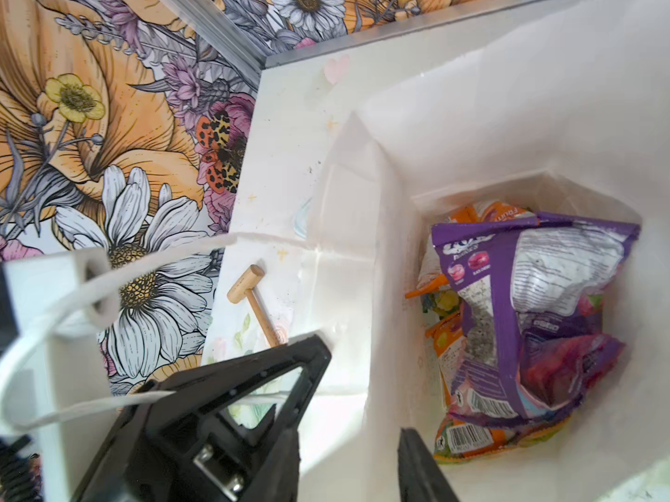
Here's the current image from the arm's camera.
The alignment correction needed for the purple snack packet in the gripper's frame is 11.0 centimeters to the right and 0.3 centimeters up.
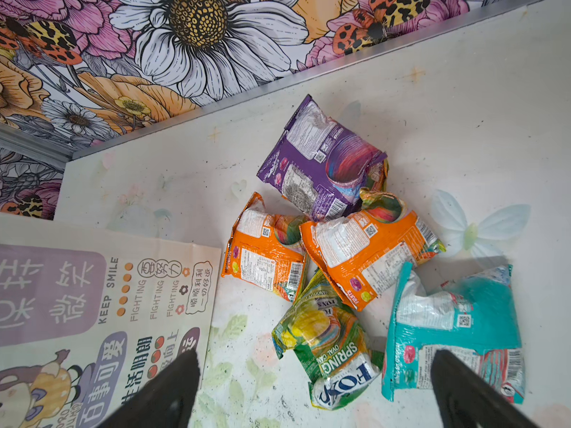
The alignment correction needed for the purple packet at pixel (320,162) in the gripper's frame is 1.1 centimeters to the right and 1.9 centimeters up.
